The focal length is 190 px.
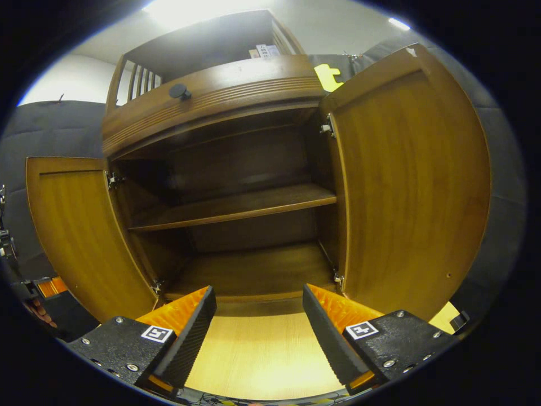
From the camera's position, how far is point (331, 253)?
20.64 inches

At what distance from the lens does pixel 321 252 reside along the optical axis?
0.634 m

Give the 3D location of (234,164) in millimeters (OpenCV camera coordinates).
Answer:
(-134, -167, 661)

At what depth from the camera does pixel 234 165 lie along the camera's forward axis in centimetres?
66.2

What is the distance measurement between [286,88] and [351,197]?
26.4cm

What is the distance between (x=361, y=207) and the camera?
10.82 inches

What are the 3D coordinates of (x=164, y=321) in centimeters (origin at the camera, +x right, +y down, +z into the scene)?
(-6.4, 8.4, 7.4)

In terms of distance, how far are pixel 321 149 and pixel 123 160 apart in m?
0.547

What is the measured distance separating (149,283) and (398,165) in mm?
639

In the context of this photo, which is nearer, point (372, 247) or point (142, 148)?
point (372, 247)

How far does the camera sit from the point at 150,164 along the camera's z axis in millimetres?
521

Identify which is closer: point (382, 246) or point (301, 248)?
point (382, 246)

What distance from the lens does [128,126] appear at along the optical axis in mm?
296

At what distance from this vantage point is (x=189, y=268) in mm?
636

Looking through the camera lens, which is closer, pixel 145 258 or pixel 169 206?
pixel 145 258

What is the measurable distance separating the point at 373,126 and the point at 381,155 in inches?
1.79

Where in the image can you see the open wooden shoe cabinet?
[233, 208]

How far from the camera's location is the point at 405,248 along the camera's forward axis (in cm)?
16.9
